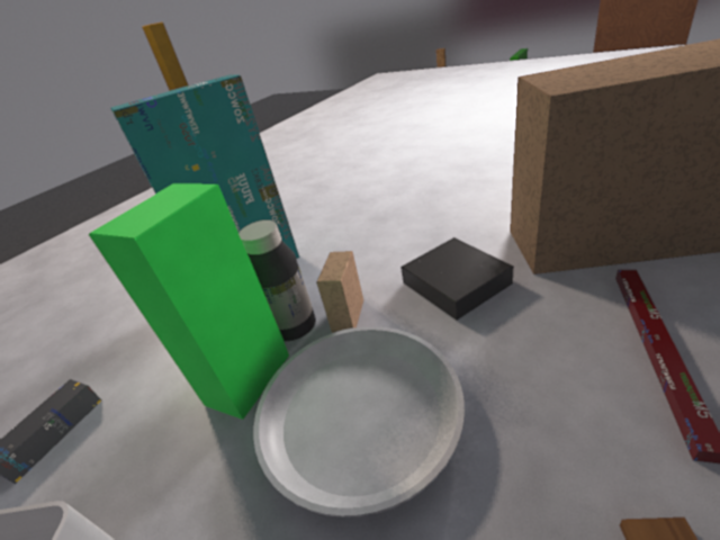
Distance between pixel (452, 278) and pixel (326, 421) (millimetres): 160
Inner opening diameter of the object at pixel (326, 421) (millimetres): 132
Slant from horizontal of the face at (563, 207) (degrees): 90
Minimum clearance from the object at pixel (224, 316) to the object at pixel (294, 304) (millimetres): 13
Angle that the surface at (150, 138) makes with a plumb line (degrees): 0
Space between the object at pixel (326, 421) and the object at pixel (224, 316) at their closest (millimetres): 14
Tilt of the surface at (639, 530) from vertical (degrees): 90
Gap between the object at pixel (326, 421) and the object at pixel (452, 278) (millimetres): 46
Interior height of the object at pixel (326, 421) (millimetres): 14
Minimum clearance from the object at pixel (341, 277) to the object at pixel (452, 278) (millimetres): 43
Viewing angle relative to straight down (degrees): 55
